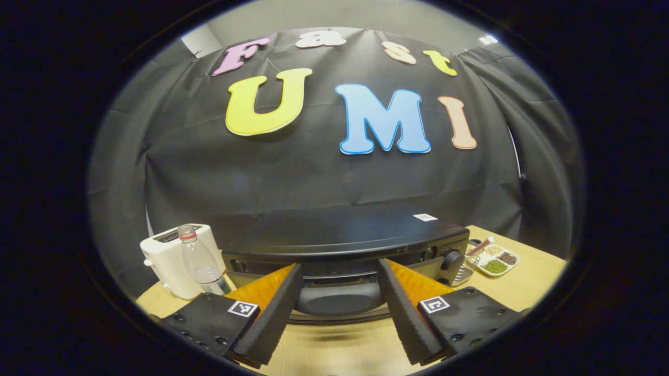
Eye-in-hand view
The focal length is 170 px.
Input: Guess how far the black electric oven at (345, 240) is from the lens. I need it in cm.
Output: Approximately 20.8 cm.
Input: Point (405, 255) and point (362, 210): which one is nearer to the camera?
Output: That would be point (405, 255).
Input: what is distance of point (329, 271) to the camera
I need it in cm.
Output: 17.4 cm from the camera.
Input: What's the straight distance from point (292, 160) over to the black electric oven at (345, 240) (cm)?
Output: Close to 40.2 cm.
Input: If I'm looking through this camera, how far away is point (415, 110) (cm)?
Output: Its depth is about 56.0 cm.
